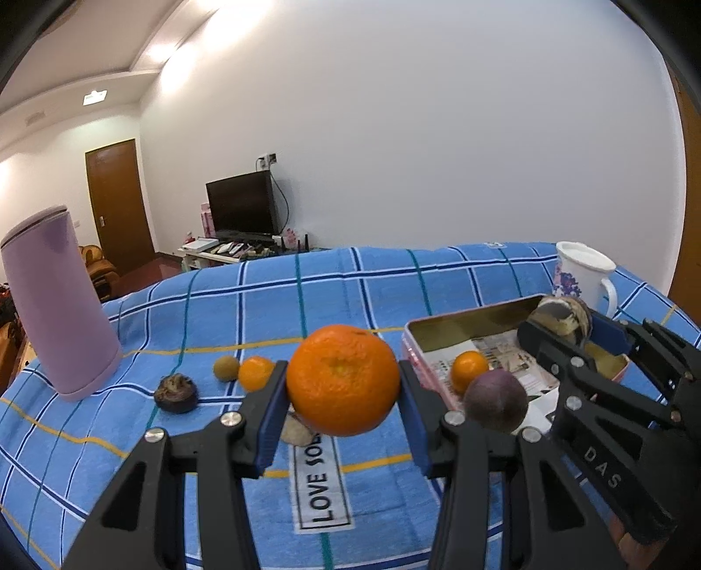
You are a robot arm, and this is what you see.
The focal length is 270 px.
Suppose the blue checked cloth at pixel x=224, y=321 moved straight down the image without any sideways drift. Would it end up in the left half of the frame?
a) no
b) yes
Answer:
b
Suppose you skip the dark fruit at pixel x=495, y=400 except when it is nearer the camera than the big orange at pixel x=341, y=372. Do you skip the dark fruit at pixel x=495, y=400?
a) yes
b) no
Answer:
a
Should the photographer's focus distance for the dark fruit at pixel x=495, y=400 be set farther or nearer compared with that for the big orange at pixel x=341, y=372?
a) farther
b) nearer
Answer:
a
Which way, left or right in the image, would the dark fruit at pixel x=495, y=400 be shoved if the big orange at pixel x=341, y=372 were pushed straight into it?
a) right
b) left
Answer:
a
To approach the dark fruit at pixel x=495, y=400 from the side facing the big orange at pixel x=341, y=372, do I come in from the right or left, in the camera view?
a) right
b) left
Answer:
b
